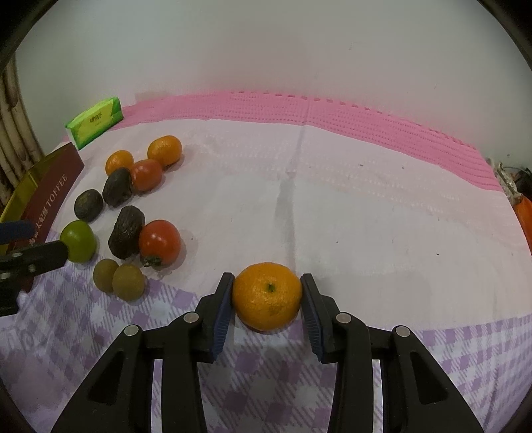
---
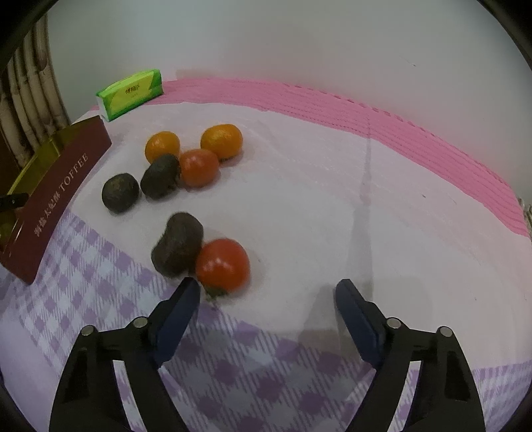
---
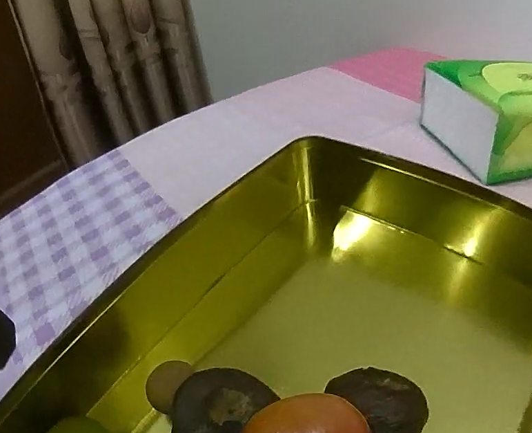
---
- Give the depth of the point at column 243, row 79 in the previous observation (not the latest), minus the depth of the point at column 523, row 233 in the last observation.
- 17.1 cm
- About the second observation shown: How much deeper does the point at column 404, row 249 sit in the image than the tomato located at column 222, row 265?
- around 3.7 cm
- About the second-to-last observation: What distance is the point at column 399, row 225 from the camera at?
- around 15.1 cm
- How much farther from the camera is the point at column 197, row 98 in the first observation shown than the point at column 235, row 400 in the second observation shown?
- 27.0 cm
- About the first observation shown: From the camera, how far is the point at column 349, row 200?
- around 17.2 cm
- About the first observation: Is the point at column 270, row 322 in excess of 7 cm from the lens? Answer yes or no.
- yes
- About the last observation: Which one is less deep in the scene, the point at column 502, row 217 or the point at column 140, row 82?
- the point at column 502, row 217
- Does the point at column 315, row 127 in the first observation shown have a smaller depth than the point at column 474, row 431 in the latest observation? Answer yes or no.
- no
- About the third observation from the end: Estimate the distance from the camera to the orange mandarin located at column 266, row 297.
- around 9.5 cm
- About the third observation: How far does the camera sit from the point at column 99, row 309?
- around 16.8 cm
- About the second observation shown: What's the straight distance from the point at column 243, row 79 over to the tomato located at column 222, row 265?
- around 41.3 cm
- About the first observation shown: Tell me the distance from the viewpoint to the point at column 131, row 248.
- around 11.7 cm
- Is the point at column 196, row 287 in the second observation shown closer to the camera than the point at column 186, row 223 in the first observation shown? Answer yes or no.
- yes
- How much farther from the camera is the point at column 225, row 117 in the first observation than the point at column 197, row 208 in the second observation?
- 12.7 cm
